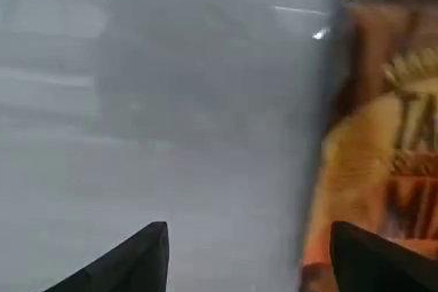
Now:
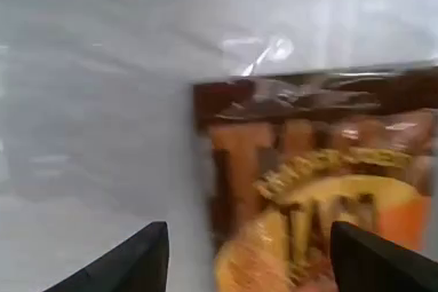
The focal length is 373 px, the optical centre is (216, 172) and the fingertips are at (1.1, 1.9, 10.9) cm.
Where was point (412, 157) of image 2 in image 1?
out of view
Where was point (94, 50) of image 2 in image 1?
out of view
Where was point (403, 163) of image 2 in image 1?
out of view
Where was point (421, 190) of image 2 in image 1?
out of view
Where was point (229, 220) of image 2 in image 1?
[350, 97]
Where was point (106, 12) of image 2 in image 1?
out of view
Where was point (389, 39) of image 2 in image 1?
out of view
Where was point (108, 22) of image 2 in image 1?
out of view
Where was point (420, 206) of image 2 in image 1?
out of view
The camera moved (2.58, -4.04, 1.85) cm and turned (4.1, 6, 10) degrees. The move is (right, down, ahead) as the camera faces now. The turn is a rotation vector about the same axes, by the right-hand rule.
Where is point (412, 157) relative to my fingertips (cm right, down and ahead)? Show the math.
Same point in image 1: out of view, so can't triangulate
Depth ≈ 13.0 cm
Right of the camera = (x - centre x) · depth / focal length = (412 - 216) · 13.0 / 373 = 6.8 cm
Down from the camera = (y - centre y) · depth / focal length = (157 - 172) · 13.0 / 373 = -0.5 cm
Offset = (right, down, depth) - fingertips = (6.8, -0.5, 13.0) - (1.1, 1.9, 10.9) = (5.7, -2.4, 2.1) cm
Is that point where the fingertips would close? no
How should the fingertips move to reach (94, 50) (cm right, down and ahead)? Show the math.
Same point in image 1: out of view, so can't triangulate
Depth ≈ 10.3 cm
Right of the camera = (x - centre x) · depth / focal length = (94 - 216) · 10.3 / 373 = -3.4 cm
Down from the camera = (y - centre y) · depth / focal length = (50 - 172) · 10.3 / 373 = -3.4 cm
Offset = (right, down, depth) - fingertips = (-3.4, -3.4, 10.3) - (1.1, 1.9, 10.9) = (-4.5, -5.3, -0.6) cm
Is that point where the fingertips would close? no
